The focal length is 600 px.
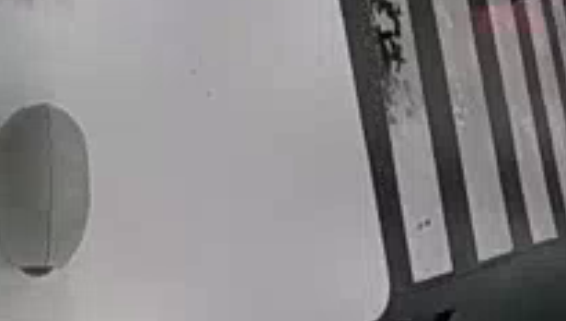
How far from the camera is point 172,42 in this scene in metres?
0.382

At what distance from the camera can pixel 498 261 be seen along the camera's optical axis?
3.250 meters

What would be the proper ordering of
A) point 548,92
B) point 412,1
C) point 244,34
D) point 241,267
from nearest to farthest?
point 241,267, point 244,34, point 412,1, point 548,92

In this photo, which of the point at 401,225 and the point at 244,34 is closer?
the point at 244,34

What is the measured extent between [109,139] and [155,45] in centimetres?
7.7

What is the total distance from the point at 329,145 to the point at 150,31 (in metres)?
0.208

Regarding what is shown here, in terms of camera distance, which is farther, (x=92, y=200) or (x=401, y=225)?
(x=401, y=225)

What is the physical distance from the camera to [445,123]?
299.3 cm

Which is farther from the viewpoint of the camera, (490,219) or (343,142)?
(490,219)

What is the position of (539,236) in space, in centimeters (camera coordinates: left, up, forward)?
(-151.4, -46.1, 391.4)

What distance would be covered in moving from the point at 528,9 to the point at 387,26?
257.2cm

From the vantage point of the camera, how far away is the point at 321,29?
54.7cm

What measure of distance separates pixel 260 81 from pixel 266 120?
0.097ft

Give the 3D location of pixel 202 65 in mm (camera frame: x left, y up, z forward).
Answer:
(55, 64, 403)

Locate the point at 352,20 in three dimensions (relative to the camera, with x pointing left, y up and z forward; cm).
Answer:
(-25.0, 53.1, 237.0)

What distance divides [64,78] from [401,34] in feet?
8.438

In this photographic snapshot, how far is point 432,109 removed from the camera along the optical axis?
2.877m

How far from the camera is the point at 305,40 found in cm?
52.0

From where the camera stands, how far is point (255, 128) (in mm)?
440

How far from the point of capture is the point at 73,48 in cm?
31.4

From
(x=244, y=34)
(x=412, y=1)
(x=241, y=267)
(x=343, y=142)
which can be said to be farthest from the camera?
(x=412, y=1)

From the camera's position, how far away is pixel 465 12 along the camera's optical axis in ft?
11.600

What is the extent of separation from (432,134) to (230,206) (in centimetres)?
251.9
